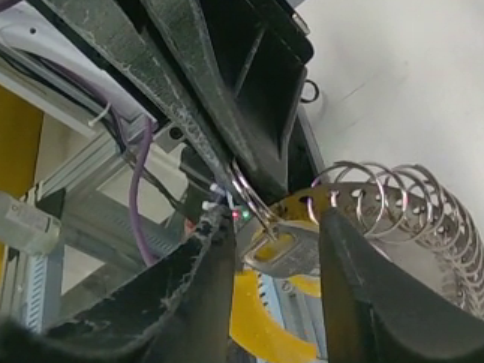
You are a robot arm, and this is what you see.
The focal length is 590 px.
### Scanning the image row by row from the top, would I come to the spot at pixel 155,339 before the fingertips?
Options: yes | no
no

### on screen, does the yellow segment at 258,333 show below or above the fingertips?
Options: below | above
below

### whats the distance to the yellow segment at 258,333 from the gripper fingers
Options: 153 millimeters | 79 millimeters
79 millimeters

